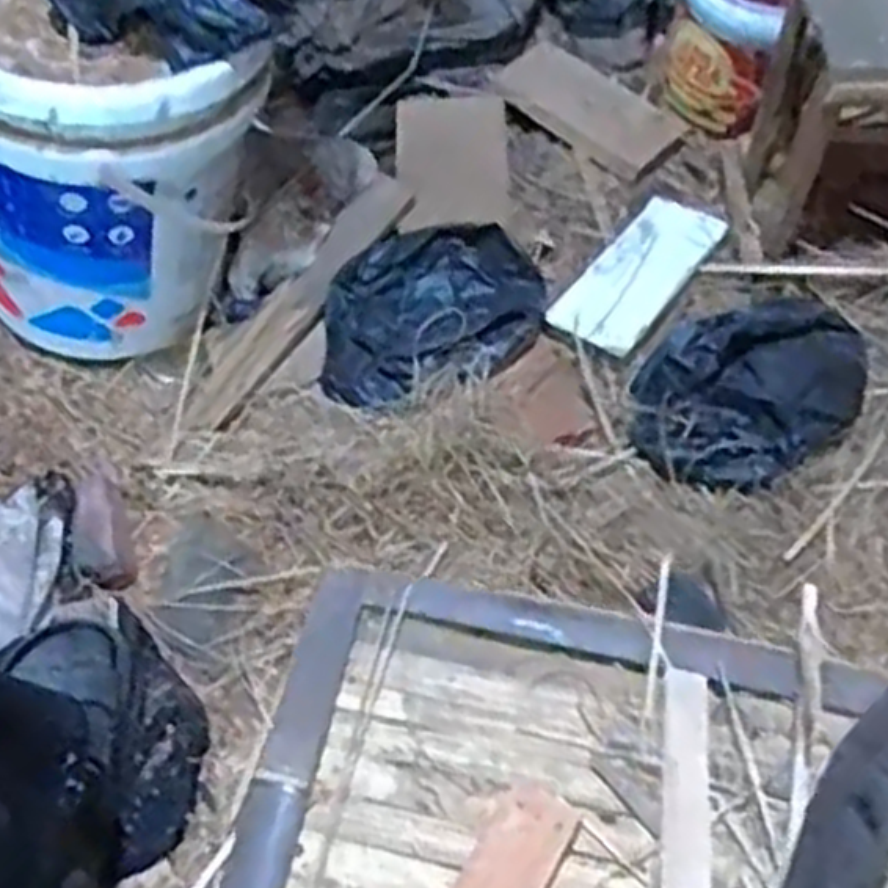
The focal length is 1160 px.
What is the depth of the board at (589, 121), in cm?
137.5
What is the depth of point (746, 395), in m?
1.04
